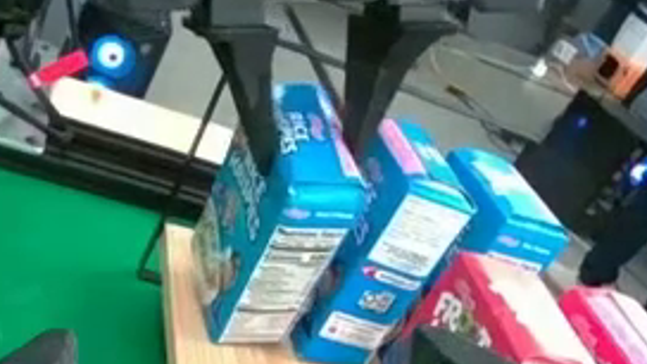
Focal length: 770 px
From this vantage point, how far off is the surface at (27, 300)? ~0.430 meters
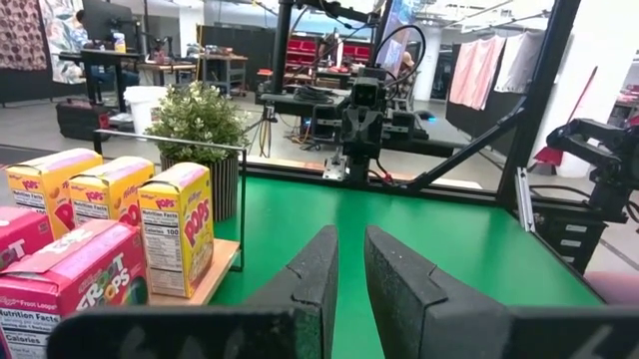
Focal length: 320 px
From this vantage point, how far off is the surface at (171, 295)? ~0.333 meters
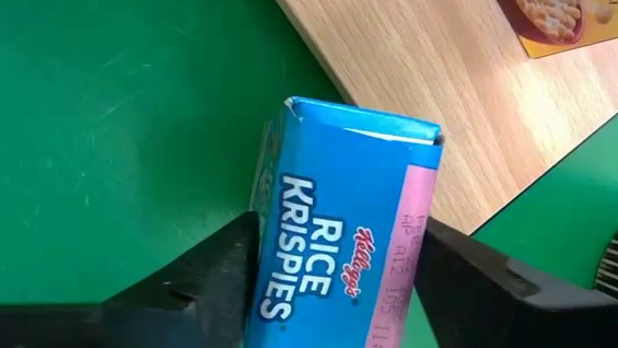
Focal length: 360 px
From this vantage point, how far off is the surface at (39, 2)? ~0.173 meters
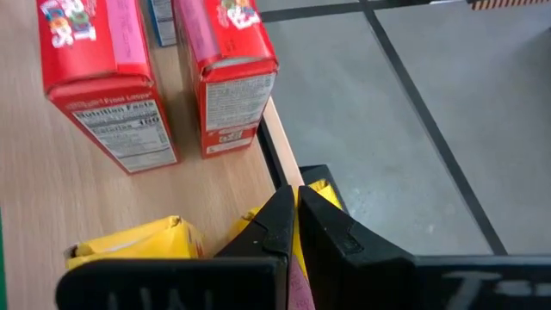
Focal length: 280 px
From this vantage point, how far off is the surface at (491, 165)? ~1.399 meters
